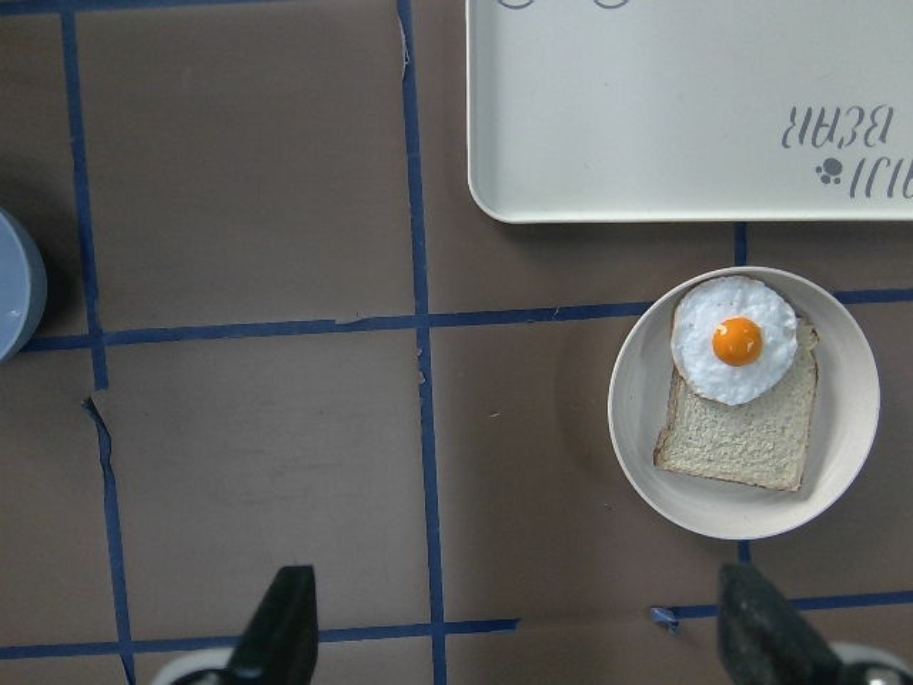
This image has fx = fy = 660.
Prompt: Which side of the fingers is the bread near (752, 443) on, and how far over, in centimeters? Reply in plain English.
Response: The horizontal offset in the image from the tool tip to the bread near (752, 443) is 20.3 centimeters right.

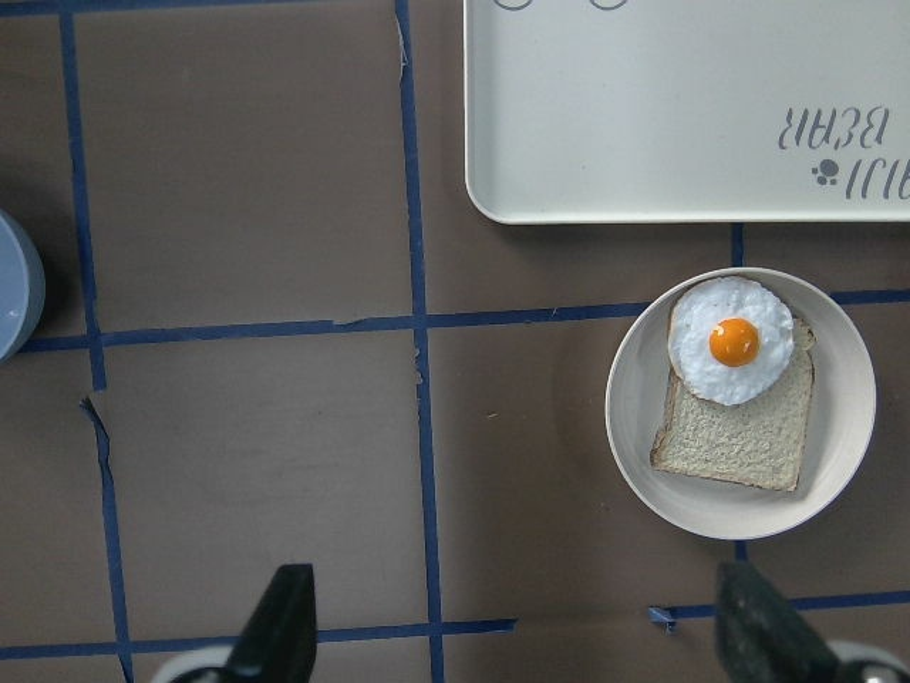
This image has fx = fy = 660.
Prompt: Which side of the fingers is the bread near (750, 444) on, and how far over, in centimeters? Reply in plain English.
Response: The horizontal offset in the image from the tool tip to the bread near (750, 444) is 20.3 centimeters right.

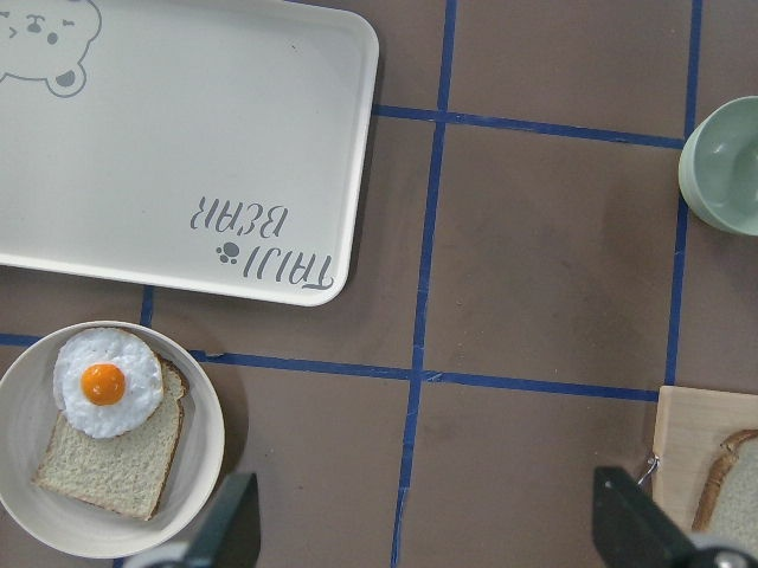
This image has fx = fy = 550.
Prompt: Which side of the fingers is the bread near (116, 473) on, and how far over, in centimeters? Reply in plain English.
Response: The horizontal offset in the image from the tool tip to the bread near (116, 473) is 23.8 centimeters left.

